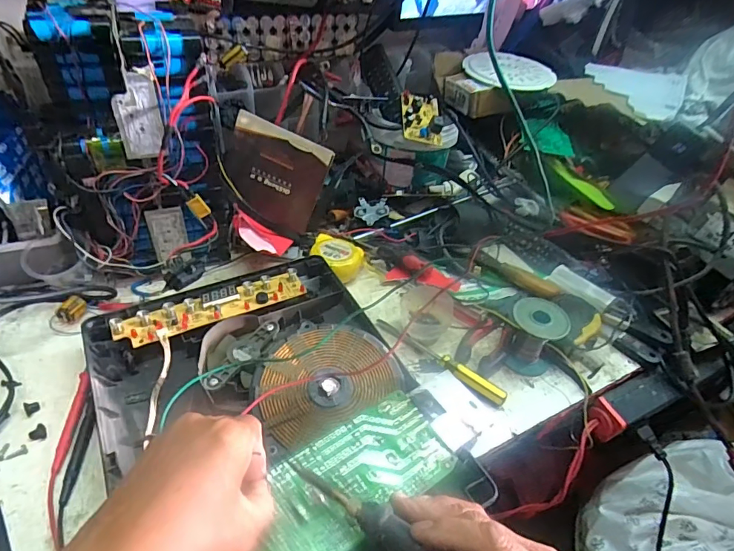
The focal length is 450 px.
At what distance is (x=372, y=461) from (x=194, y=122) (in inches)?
14.63

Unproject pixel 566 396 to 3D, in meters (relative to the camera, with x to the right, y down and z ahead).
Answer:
(0.215, 0.130, 0.487)

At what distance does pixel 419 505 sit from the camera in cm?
32.2

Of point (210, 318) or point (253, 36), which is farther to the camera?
point (253, 36)

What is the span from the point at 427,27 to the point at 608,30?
0.298 m

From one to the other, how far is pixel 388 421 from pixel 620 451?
430 mm

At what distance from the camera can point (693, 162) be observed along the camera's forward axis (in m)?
0.616

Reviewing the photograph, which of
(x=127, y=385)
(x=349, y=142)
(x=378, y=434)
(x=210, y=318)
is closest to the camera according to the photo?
(x=378, y=434)

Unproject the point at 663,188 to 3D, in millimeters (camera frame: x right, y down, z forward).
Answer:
(397, -117, 605)

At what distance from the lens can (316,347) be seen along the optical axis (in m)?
0.450

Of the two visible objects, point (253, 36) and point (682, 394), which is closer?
point (682, 394)

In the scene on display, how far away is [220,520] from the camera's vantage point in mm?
253

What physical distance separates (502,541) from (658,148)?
592 mm

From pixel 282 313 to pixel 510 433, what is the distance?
0.272 metres

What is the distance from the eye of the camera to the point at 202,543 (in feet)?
0.790

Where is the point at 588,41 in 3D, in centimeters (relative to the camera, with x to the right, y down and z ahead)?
(35.7, -37.7, 72.8)

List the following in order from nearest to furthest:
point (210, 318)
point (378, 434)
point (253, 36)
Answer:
point (378, 434) < point (210, 318) < point (253, 36)

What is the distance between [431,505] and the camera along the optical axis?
1.062 feet

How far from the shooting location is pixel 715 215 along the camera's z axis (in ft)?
1.816

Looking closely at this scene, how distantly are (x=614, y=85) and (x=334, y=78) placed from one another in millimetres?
431

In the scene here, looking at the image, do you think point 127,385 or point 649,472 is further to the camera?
point 649,472

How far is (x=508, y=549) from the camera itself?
0.261 meters

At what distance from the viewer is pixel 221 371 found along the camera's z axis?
1.446 feet
